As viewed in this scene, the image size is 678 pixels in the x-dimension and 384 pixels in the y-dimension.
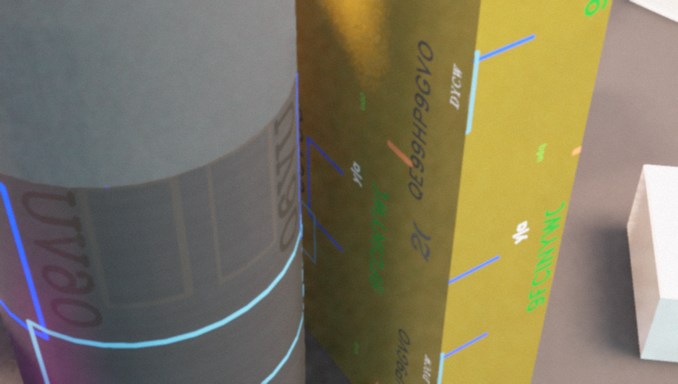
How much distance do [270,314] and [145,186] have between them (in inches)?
2.38

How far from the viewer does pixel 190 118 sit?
0.195 meters

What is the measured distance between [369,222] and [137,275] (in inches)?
3.51

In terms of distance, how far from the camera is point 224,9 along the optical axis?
185mm

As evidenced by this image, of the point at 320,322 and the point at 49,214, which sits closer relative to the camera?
the point at 49,214

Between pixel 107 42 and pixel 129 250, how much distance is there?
50 mm

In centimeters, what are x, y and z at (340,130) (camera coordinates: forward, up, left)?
(28.4, 1.6, 0.0)

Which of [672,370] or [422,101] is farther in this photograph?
[672,370]

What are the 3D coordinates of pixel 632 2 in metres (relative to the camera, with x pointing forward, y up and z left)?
(0.514, 0.092, -0.142)

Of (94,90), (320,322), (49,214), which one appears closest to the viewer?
(94,90)

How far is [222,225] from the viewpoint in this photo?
0.712 feet

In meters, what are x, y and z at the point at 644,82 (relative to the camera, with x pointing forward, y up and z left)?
(0.468, 0.048, -0.134)

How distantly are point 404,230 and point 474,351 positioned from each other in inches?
1.76

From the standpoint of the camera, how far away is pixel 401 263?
0.283 metres

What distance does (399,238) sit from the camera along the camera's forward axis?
27.8 centimetres

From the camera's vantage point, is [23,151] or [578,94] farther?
[578,94]

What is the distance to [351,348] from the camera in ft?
1.108

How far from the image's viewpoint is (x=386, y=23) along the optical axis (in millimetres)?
242

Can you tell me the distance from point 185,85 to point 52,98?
23 mm

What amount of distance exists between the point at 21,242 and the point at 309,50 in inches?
3.90

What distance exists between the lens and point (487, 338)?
11.54 inches

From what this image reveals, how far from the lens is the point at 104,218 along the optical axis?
20.4 cm

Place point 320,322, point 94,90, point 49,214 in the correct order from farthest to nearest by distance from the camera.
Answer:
point 320,322 → point 49,214 → point 94,90
